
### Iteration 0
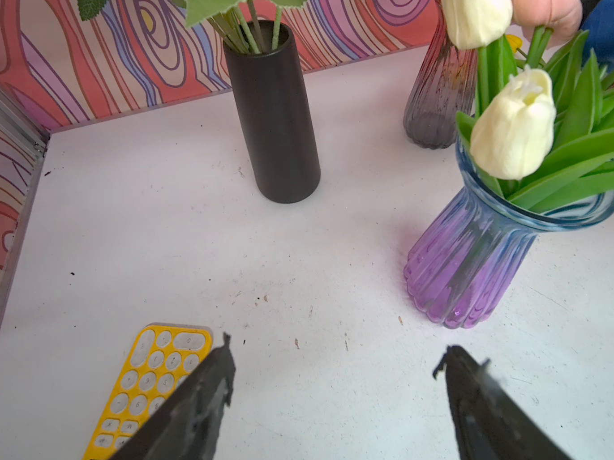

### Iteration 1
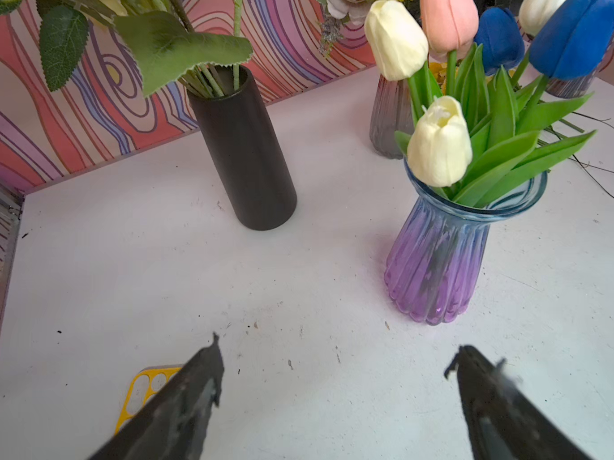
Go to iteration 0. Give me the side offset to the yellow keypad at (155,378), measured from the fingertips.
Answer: Left: 0.189 meters.
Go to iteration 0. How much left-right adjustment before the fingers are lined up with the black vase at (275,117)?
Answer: Left: 0.065 meters.
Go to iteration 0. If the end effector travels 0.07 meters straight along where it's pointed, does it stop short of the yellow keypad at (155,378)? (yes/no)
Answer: Yes.
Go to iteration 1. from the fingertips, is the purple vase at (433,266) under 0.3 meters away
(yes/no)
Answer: Yes.
